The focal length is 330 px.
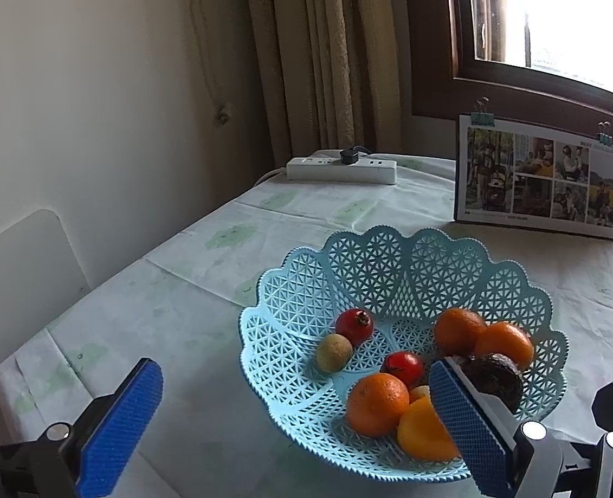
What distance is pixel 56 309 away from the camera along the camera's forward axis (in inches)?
20.32

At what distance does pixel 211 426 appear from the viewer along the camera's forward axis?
0.19 meters

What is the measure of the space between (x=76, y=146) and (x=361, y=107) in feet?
2.17

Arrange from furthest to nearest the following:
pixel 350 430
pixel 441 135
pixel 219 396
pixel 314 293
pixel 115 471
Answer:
pixel 441 135 > pixel 314 293 > pixel 219 396 > pixel 350 430 > pixel 115 471

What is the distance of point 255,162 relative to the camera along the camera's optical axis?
0.92 m

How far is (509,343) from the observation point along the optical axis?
17.1cm

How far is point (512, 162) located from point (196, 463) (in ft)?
1.52

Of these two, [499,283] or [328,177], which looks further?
[328,177]

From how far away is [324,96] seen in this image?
0.77 metres

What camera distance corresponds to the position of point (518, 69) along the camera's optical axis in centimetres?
68.3

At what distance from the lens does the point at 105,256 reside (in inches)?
24.22

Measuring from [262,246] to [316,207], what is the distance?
0.11 m

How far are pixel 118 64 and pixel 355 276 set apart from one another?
0.64 metres

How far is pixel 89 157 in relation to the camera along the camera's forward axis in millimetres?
537

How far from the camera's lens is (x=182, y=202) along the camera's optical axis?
0.76 m

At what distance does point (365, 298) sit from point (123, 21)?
0.71 m

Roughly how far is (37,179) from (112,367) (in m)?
0.46

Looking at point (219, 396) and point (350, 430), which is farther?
point (219, 396)

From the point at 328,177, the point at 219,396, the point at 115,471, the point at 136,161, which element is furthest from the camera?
the point at 136,161

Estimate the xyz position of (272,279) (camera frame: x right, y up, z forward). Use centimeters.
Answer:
(-2.5, -2.2, 24.2)

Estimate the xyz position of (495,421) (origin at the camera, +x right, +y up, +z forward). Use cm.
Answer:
(5.0, -4.4, 6.8)

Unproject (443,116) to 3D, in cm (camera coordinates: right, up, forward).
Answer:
(36.8, 35.8, 78.9)

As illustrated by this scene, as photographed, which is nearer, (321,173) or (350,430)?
(350,430)
